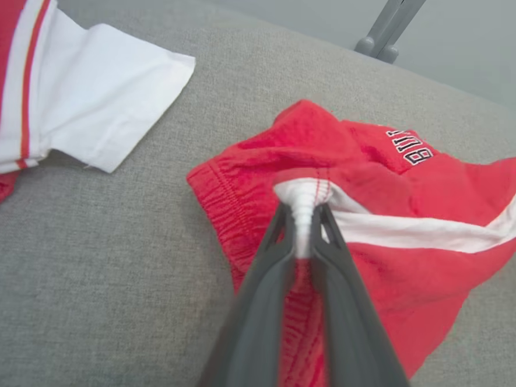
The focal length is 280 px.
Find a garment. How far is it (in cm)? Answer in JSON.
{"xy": [450, 236], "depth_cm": 16.2}
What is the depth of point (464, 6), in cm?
59.1
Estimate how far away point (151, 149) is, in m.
0.190
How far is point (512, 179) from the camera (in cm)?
24.0
